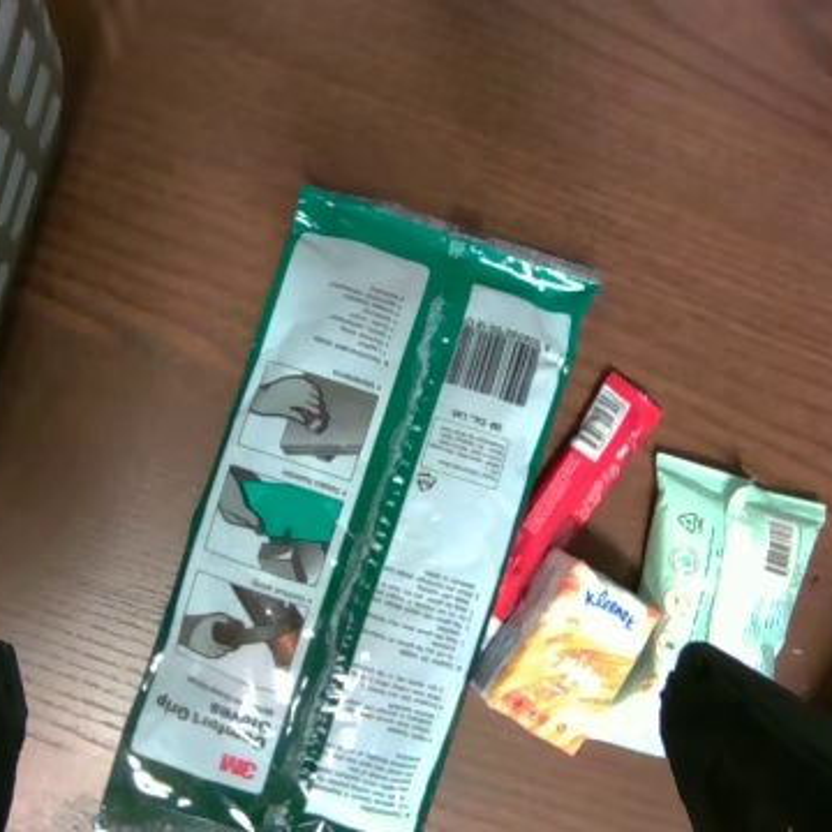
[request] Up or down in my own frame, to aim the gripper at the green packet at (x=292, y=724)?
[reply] down
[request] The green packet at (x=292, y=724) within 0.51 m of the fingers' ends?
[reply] yep
